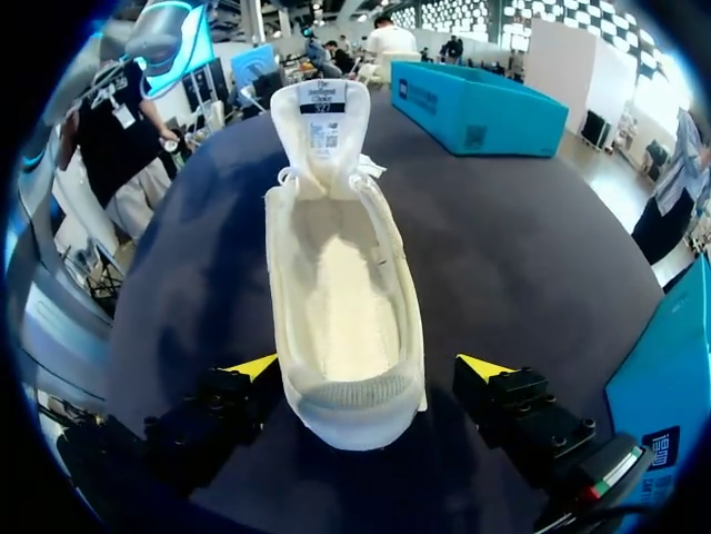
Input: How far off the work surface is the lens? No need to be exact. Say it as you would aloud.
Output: seven inches
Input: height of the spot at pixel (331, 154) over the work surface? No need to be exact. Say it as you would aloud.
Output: four inches
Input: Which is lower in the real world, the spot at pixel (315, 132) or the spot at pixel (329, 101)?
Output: the spot at pixel (315, 132)
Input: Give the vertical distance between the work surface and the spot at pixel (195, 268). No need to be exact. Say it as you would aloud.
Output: zero inches
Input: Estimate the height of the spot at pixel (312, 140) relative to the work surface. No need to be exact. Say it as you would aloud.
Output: five inches
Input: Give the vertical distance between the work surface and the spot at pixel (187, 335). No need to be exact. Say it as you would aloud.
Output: zero inches
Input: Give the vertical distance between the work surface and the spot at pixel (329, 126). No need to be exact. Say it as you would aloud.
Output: five inches
